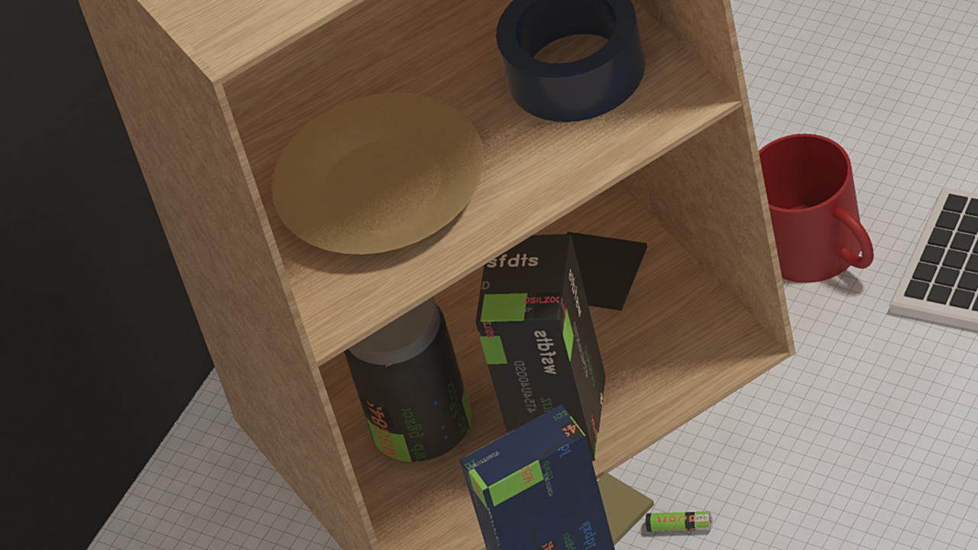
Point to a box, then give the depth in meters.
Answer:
(541, 335), 2.794 meters

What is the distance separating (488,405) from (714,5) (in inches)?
17.81

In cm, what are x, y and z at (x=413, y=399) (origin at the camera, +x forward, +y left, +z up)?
(287.3, 5.9, -9.7)

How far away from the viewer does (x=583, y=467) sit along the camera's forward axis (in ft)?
8.944

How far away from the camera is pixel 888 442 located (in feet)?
9.425

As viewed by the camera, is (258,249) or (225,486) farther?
(225,486)

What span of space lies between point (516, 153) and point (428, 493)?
0.329 m

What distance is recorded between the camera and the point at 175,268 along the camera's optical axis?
350.4 centimetres

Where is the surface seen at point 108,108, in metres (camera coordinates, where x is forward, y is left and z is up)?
(3.328, 0.343, 0.151)

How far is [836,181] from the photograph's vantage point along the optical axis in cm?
300.7

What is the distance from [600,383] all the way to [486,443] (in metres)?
0.103

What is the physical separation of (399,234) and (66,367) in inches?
30.66

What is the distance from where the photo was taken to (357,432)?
296.9 centimetres

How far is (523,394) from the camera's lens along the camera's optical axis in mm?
2851

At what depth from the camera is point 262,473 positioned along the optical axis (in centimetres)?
296.6

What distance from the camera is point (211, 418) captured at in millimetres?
3015

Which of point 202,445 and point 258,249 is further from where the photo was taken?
point 202,445

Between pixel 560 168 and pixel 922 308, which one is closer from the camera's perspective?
pixel 560 168
